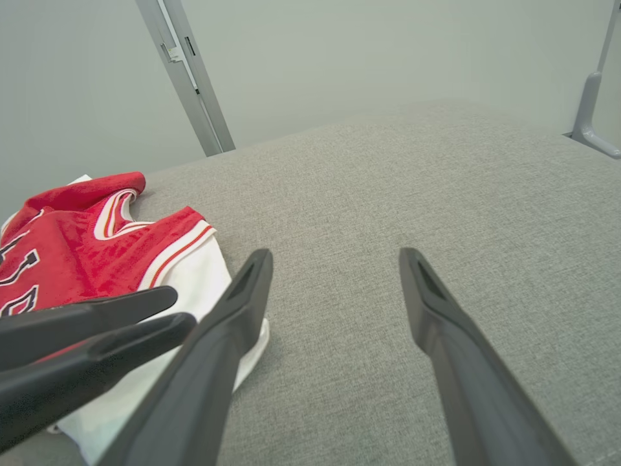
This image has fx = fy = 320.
The range from the camera to the spot at pixel (x=256, y=422) is 17.4 cm.
The spot at pixel (x=218, y=43) lies at roughly 62.1 cm from the camera.
The photo places the spot at pixel (x=500, y=233) at a depth of 23.8 cm.
From where the picture was taken, the spot at pixel (x=210, y=177) is about 39.5 cm away.
The distance between the lens and the spot at pixel (x=505, y=314) is 19.1 cm.
The spot at pixel (x=217, y=126) appears at a camera distance of 71.4 cm.
